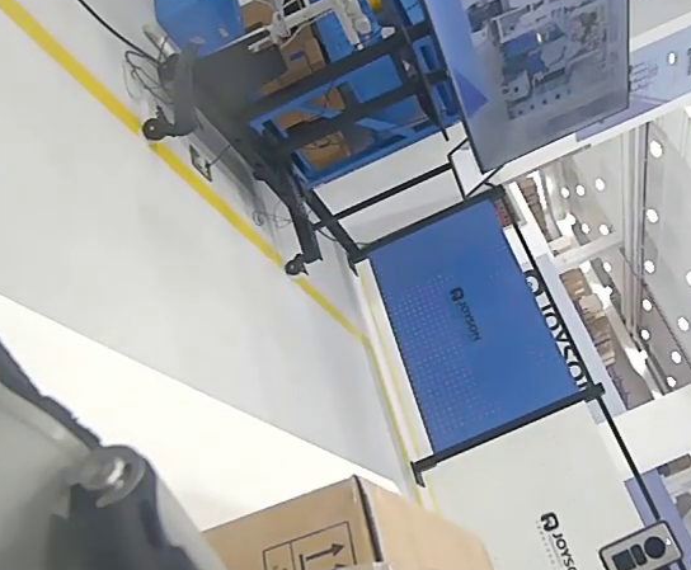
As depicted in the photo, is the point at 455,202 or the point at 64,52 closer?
the point at 64,52

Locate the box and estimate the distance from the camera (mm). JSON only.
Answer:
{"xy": [325, 556], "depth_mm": 299}

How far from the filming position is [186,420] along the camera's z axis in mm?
508

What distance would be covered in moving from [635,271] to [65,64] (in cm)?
559.6

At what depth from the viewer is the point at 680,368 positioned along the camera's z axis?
5.805 metres

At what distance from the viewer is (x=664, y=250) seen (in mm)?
5923

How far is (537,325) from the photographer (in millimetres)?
3397

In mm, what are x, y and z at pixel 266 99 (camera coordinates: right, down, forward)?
(-320, -761, 2615)

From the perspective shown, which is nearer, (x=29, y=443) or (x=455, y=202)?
(x=29, y=443)

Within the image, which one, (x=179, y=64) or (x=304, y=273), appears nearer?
(x=179, y=64)

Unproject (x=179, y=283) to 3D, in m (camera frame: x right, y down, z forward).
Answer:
(-0.501, -0.003, 2.001)

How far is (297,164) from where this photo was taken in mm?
3324

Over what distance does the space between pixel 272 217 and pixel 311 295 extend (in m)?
0.427

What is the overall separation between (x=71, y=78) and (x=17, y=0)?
0.755 ft

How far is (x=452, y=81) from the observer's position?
2535 millimetres

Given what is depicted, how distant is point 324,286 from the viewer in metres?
3.402

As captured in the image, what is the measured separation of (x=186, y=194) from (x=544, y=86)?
1.598 meters

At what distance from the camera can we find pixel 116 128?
6.700 ft
